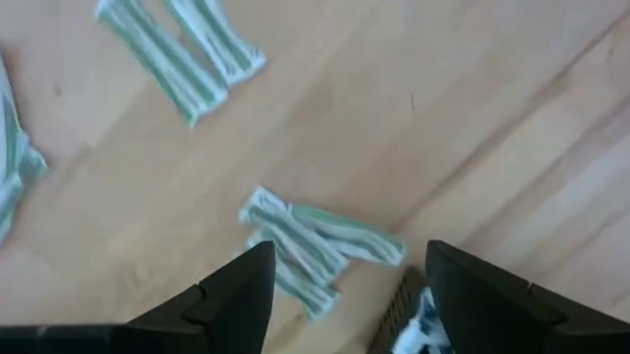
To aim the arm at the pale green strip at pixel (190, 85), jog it 9.1 centimeters left and 4.6 centimeters up.
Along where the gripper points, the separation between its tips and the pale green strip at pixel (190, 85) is 12.6 centimeters.
